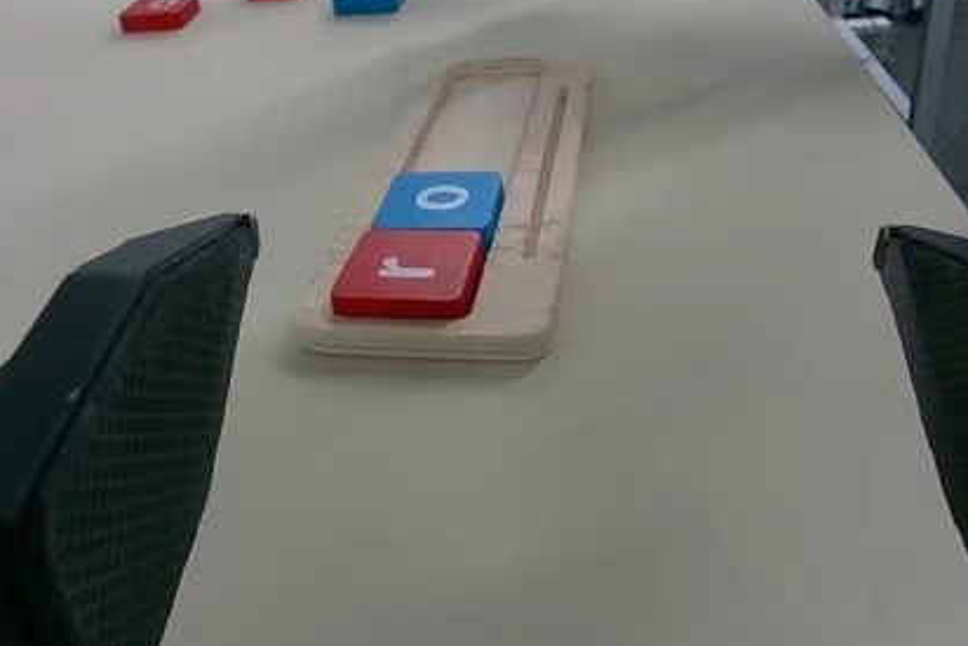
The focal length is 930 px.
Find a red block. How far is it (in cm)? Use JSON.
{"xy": [405, 273], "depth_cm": 20.1}
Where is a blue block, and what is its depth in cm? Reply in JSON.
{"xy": [426, 200], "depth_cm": 22.6}
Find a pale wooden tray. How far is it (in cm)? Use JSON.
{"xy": [511, 118], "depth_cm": 28.5}
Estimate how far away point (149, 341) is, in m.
0.071
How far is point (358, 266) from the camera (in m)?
0.205
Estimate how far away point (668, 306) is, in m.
0.206
